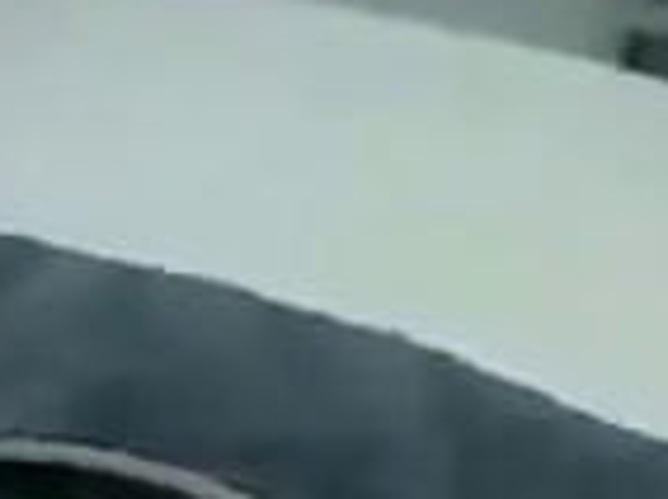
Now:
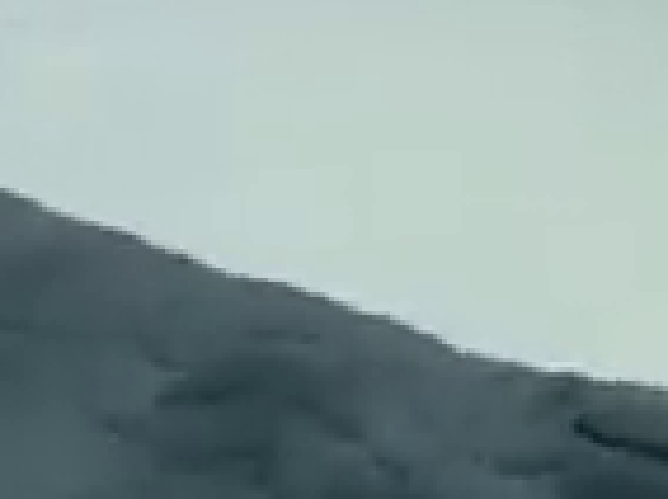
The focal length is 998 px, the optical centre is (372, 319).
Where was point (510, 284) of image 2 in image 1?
out of view
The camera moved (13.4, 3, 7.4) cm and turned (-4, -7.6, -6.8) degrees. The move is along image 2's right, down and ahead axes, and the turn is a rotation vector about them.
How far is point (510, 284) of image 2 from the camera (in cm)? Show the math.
Same point in image 1: out of view, so can't triangulate
Estimated depth: about 26.7 cm
